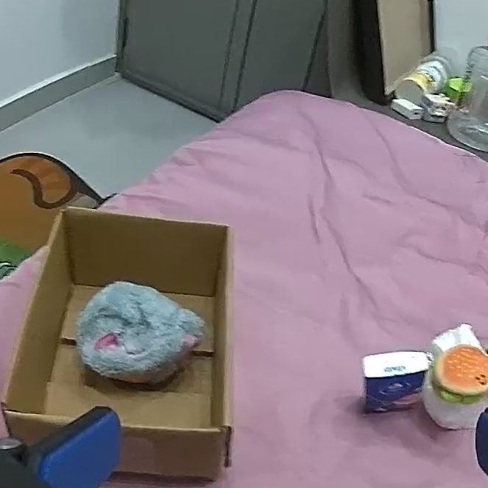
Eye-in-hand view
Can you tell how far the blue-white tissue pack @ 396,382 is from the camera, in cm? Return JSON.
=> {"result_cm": 42.5}
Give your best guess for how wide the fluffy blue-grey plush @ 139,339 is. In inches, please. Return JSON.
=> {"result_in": 3.6}
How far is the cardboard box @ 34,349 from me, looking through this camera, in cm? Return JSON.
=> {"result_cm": 37.5}
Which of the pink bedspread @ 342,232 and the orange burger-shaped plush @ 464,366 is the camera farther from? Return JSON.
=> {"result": "pink bedspread"}
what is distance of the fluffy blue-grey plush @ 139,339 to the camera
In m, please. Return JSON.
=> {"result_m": 0.406}
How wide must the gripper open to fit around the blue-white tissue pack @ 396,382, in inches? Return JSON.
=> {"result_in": 1.9}
